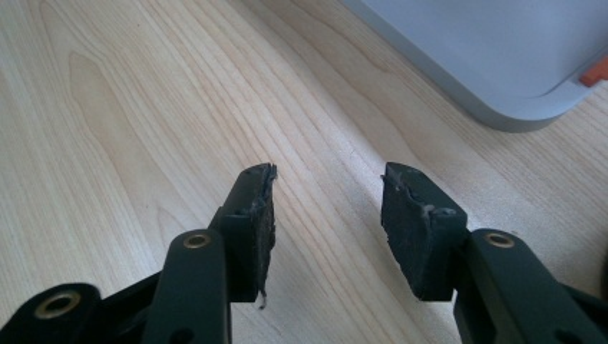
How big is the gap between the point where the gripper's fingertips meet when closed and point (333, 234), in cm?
2.9

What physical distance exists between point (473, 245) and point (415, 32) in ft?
0.35

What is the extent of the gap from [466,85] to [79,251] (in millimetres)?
198

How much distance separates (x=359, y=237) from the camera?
0.13m

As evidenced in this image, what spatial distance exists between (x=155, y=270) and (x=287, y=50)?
126 millimetres

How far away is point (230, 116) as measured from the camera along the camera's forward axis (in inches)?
6.27

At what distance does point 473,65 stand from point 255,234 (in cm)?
11.7

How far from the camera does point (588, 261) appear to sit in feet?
0.37

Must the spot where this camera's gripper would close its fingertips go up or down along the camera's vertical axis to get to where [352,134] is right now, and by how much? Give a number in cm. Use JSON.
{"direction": "up", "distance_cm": 2.4}

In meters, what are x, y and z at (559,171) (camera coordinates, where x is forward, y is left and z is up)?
(0.121, -0.101, 0.000)

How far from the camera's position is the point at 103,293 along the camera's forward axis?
0.15m

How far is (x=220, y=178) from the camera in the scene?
15.1 cm

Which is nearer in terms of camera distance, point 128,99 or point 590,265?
point 590,265

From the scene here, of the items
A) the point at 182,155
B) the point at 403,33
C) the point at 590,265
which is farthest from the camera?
the point at 182,155

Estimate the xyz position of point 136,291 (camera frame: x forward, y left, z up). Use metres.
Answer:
(0.065, 0.035, -0.025)

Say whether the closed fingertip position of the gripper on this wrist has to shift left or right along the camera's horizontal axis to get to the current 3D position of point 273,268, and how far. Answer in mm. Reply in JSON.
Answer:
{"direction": "left", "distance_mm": 22}

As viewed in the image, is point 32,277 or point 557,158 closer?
point 557,158

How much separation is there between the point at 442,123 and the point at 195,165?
0.386 feet

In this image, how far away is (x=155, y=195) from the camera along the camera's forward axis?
156mm

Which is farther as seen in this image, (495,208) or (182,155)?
(182,155)

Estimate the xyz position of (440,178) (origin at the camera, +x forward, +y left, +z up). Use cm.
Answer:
(13.0, -5.7, -0.3)

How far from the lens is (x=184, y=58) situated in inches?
6.92

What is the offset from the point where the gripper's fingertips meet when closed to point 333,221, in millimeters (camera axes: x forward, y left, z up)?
(22, -4, -15)

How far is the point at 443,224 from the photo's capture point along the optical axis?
70 millimetres

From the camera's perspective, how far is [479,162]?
0.13m

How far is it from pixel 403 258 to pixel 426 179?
2.3 cm

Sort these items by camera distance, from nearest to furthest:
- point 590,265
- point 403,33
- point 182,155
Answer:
point 590,265 < point 403,33 < point 182,155
